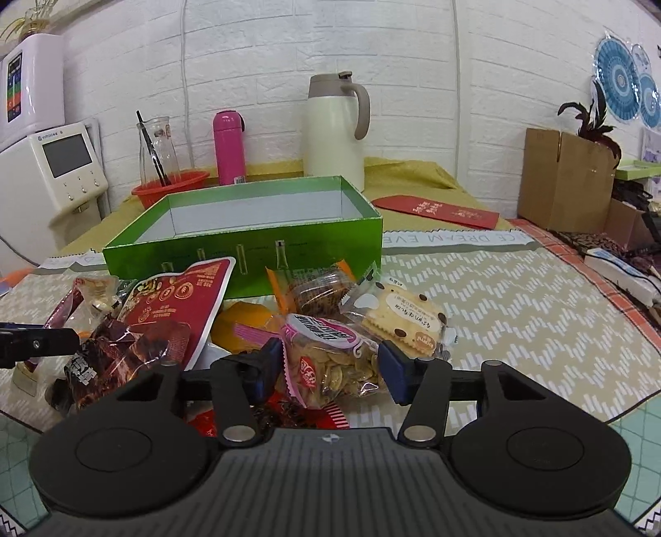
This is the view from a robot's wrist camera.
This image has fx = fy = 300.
Straight-line distance, the surface at (246, 497) to the surface at (408, 384): 0.07 m.
The depth of the surface at (357, 374) is 0.13 m.
The camera is separated from the surface at (175, 323) by 0.16 m.
